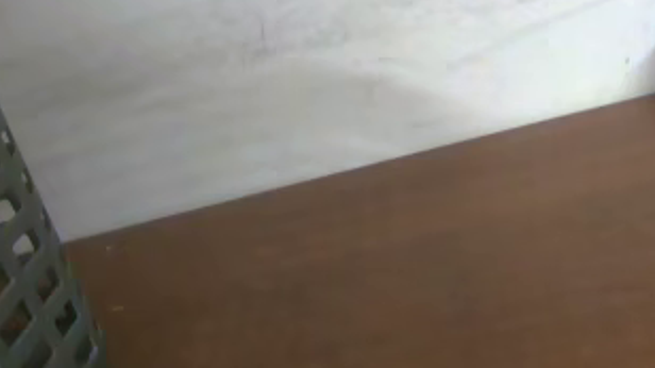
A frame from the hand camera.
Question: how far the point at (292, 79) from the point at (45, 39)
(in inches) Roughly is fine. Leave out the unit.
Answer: 8

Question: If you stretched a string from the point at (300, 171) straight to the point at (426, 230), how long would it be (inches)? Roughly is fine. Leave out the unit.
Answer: 8

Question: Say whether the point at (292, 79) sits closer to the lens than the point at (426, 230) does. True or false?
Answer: false

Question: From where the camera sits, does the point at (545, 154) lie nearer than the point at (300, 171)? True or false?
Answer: true

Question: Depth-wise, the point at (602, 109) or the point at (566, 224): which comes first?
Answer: point at (566, 224)

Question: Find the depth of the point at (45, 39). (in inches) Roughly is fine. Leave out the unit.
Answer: 26

